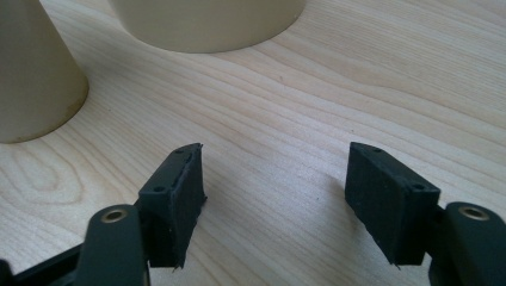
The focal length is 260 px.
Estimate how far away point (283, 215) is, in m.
0.103
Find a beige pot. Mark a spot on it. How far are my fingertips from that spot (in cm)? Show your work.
Where the fingertips would meet: at (273, 157), depth: about 11.2 cm
Beige pot: at (189, 26), depth: about 13.6 cm
Ahead = object depth - fingertip depth = 13.6 - 11.2 = 2.4 cm
Right of the fingertips: about -4.2 cm
Down from the fingertips: about -6.8 cm
Distance = sqrt(ahead^2 + right^2 + down^2) = sqrt(2.4^2 + (-4.2)^2 + (-6.8)^2) = 8.3 cm
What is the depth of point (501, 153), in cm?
11.7
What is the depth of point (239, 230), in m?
0.100
